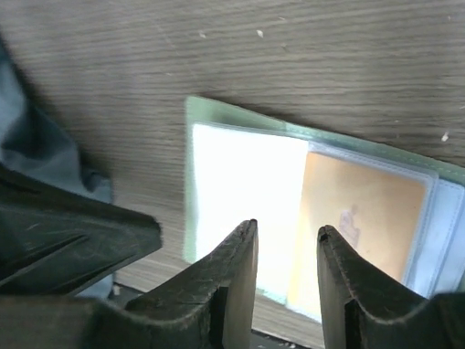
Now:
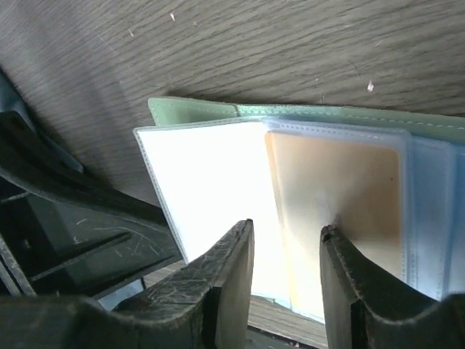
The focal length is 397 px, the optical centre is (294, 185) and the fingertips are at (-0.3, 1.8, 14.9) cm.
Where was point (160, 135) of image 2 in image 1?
[210, 130]
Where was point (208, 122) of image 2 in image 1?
[257, 130]
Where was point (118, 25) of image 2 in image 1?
[188, 22]
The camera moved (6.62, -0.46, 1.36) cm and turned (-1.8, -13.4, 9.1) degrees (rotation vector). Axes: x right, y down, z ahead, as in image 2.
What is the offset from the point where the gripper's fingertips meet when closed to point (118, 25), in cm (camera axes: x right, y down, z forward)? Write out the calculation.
Same point in image 1: (188, 22)
Lens distortion: small
With the camera's turn undone = (188, 22) rotated by (1.8, 13.4, -9.1) degrees = (258, 25)
Parallax in x = 258 - 118 = 140 px
Pixels from centre = 258 - 294 = -36 px
Depth = (focal length * move right - pixels from centre * move ahead) / parallax = (397 * 6.62 - (-36) * 1.36) / 140 = (2628.14 - (-48.96)) / 140 = 2677.1 / 140 = 19.1 cm
Right of the camera ≈ -8.6 cm
Down from the camera ≈ -7.8 cm
From the fingertips = (right, down, depth) - fingertips = (-8.6, -7.8, 19.1) - (-0.3, 1.8, 14.9) = (-8.3, -9.6, 4.2) cm
Would the fingertips close on that exact spot? no
